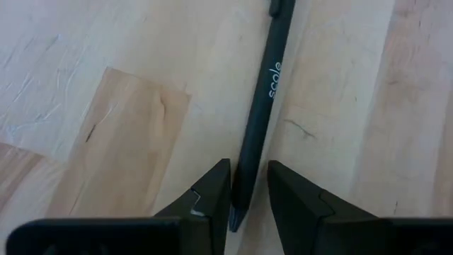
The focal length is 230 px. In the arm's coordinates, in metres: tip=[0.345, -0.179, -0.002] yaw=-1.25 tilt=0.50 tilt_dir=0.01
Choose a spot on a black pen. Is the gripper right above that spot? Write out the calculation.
Black pen: at (262, 107)
Where the gripper would land: (249, 169)
Offset right in the image ≈ 0.003 m
Offset up in the image ≈ 0.027 m
Image right, in the arm's axes = (cos(yaw), sin(yaw)) = (cos(-1.25), sin(-1.25)) = (0.315, -0.949)
Image up, in the arm's axes = (-sin(yaw), cos(yaw)) = (0.949, 0.315)
Move = offset right × image right + offset up × image up = 0.003 × (0.315, -0.949) + 0.027 × (0.949, 0.315) = (0.027, 0.006) m
New position = tip + move = (0.345, -0.179) + (0.027, 0.006) = (0.372, -0.173) m
Distance to move = √(0.027² + 0.006²) = 0.028 m
Lined up (within 0.02 m)? 0.028 ≥ 0.02, so no
